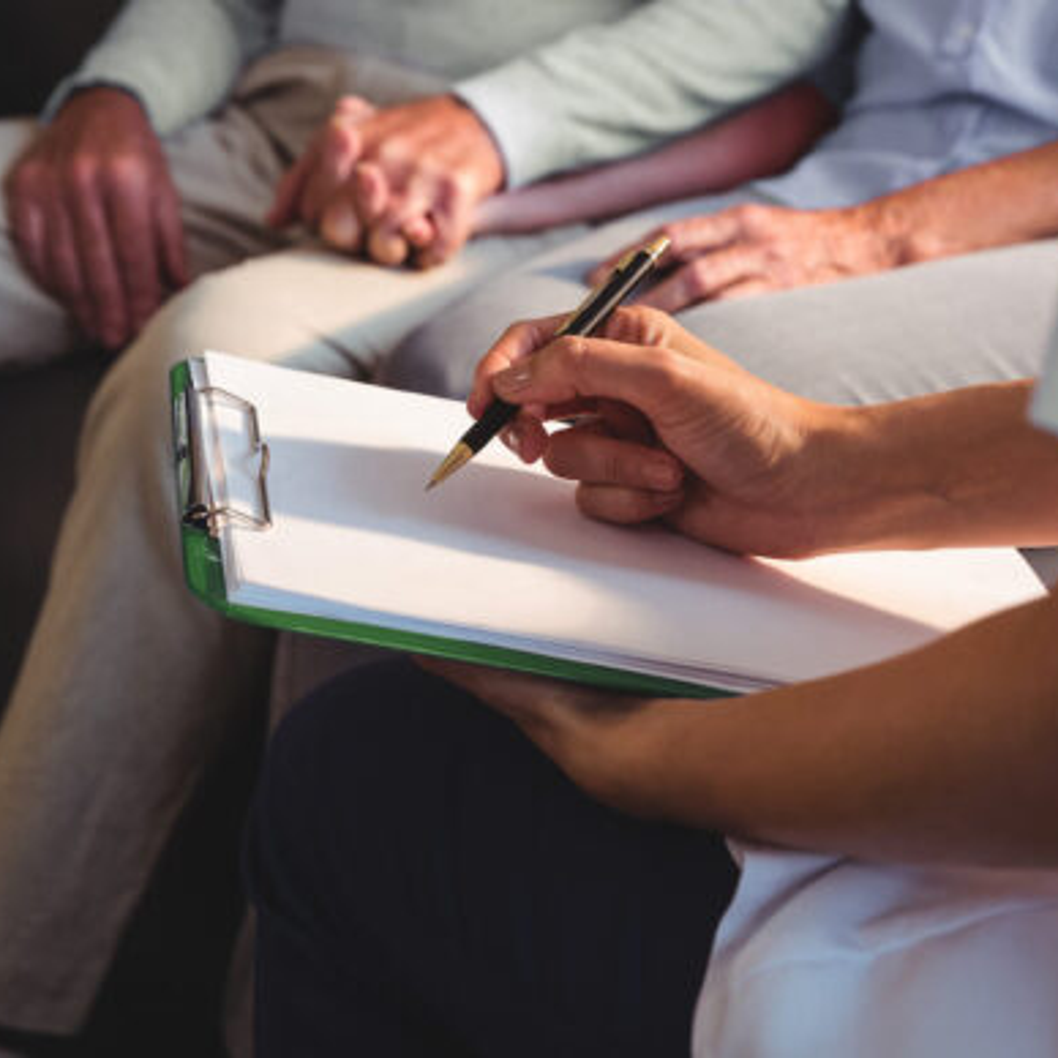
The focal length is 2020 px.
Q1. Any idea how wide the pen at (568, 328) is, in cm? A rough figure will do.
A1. 1 cm.

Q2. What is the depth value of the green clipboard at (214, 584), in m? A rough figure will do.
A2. 0.63 m.

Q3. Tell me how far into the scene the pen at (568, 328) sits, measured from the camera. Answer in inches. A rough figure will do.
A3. 29 in.

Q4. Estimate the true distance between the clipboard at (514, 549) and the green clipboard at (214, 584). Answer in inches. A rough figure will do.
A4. 4 in.

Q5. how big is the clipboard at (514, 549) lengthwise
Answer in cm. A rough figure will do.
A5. 29 cm.

